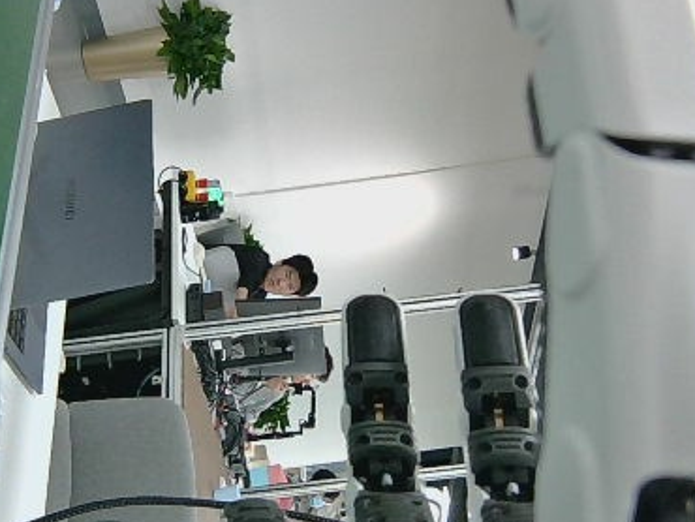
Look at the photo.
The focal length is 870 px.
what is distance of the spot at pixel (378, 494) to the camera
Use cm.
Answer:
About 22.0 cm.
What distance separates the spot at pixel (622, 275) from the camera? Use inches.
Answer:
About 4.2 in.
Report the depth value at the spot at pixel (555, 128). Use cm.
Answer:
About 12.0 cm.
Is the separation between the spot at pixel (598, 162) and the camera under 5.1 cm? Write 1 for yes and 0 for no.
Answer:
0
